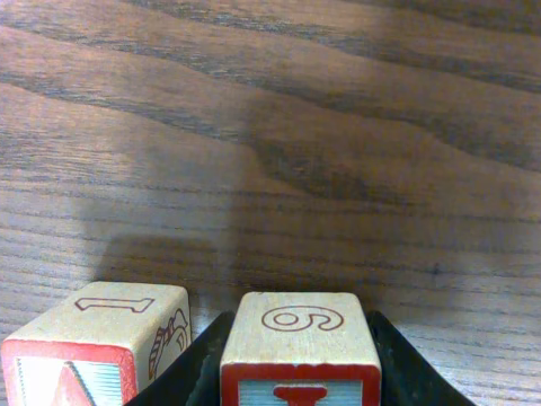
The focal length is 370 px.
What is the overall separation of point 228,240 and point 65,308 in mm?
41

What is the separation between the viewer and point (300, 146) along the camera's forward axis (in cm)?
9.2

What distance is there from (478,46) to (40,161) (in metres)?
0.12

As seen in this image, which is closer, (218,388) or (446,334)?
(218,388)

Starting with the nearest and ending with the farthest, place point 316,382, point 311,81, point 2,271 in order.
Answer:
point 316,382 → point 311,81 → point 2,271

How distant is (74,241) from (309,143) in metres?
0.07

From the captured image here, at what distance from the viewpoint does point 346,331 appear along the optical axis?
0.249 feet

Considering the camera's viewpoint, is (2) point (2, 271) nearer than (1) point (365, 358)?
No

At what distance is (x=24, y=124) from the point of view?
0.10 meters

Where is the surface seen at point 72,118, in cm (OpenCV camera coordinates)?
(-5.2, -2.2, 9.9)

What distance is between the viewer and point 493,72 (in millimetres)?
82

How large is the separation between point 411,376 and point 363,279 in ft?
0.11

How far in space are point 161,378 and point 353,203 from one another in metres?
0.06

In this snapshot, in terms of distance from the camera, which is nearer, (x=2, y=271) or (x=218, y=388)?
(x=218, y=388)

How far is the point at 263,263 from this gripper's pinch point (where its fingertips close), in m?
0.02

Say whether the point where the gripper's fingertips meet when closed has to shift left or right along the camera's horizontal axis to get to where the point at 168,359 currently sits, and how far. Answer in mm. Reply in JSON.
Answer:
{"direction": "left", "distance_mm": 30}

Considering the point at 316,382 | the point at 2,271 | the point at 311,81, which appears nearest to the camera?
the point at 316,382

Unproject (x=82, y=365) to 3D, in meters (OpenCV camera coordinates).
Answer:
(-0.038, 0.033, 0.077)

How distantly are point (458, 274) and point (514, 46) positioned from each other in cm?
5.7

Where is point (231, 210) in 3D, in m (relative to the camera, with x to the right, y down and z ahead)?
(-0.010, 0.002, 0.098)

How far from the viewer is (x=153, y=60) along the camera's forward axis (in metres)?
0.09

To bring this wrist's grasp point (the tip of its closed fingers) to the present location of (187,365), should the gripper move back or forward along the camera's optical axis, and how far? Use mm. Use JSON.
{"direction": "back", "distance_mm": 26}

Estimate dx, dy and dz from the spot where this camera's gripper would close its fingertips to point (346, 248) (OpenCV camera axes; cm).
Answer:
(1.5, -2.2, 0.0)

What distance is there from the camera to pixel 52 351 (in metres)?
0.08

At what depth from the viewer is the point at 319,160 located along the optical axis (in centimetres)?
9.2

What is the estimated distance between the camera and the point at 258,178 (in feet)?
0.31

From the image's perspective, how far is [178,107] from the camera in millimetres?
95
